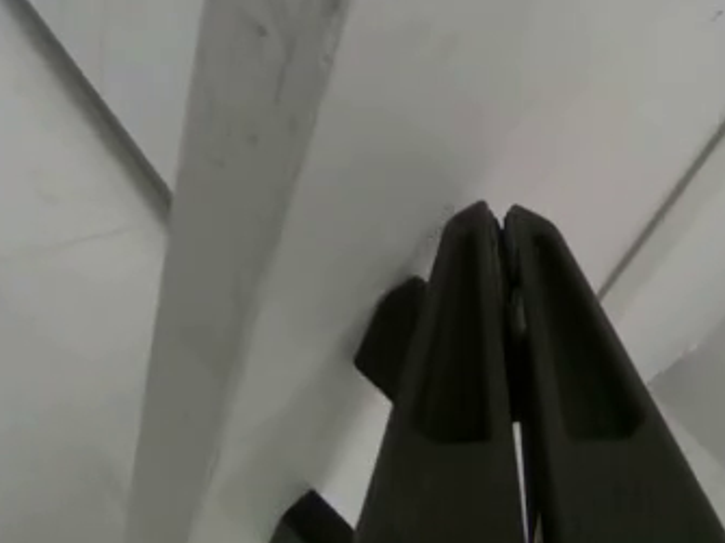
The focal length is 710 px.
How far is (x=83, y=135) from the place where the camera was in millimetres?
1111

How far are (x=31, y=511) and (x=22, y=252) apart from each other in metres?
0.354

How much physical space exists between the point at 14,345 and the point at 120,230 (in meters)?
0.212

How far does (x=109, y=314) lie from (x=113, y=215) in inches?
6.89

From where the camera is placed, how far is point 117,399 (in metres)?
0.834

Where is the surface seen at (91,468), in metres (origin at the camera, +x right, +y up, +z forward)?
(-0.274, -0.203, 0.774)

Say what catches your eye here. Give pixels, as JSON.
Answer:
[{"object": "door panel", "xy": [630, 53]}]

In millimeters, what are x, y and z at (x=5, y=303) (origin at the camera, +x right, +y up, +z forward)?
(-418, -38, 895)

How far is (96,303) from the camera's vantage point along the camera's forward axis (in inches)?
36.08

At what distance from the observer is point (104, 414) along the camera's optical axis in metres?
0.819

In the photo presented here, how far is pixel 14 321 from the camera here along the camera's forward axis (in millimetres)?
881

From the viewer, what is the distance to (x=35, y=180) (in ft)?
3.391

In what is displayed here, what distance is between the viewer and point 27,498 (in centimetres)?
74.4

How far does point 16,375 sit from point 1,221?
0.245 m

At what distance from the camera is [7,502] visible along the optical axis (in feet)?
2.417
